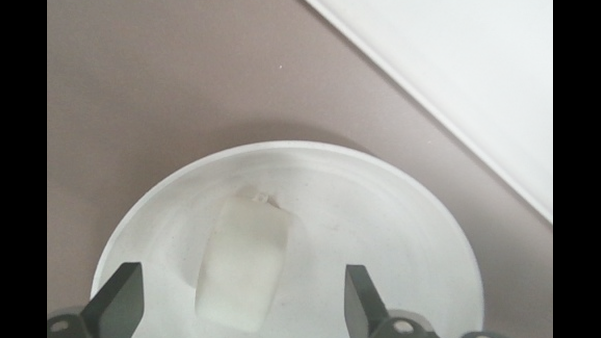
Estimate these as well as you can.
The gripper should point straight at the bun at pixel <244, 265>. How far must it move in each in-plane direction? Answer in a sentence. Correction is 0 millimetres to the right and 9 millimetres up.
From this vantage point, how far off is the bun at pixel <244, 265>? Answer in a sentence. It's roughly 170 millimetres from the lens.
